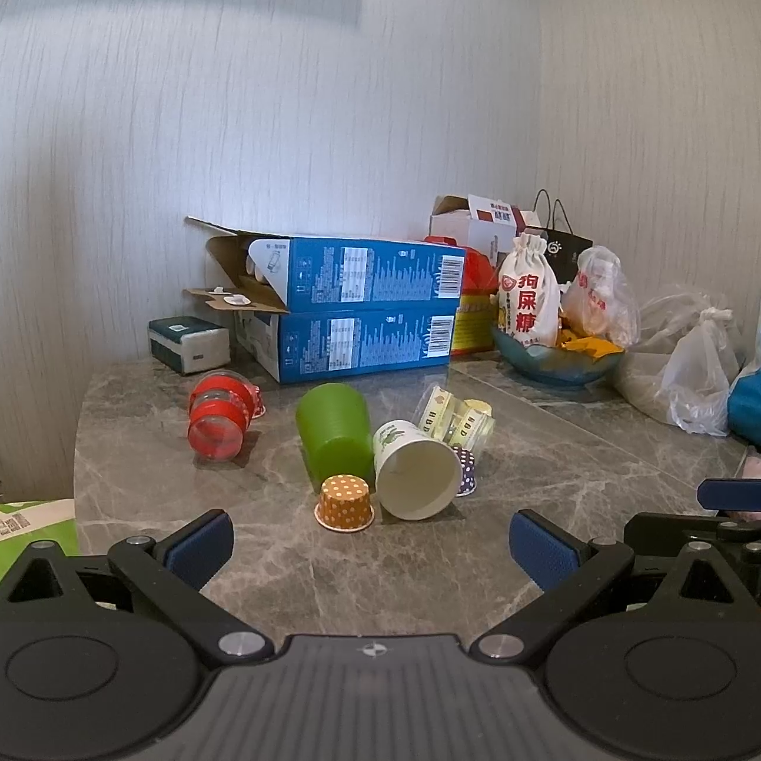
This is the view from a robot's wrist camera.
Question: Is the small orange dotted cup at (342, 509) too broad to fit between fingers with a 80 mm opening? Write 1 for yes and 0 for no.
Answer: 0

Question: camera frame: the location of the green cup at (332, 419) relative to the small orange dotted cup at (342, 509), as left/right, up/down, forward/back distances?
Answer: 12 mm to the left / 69 mm up / 57 mm forward

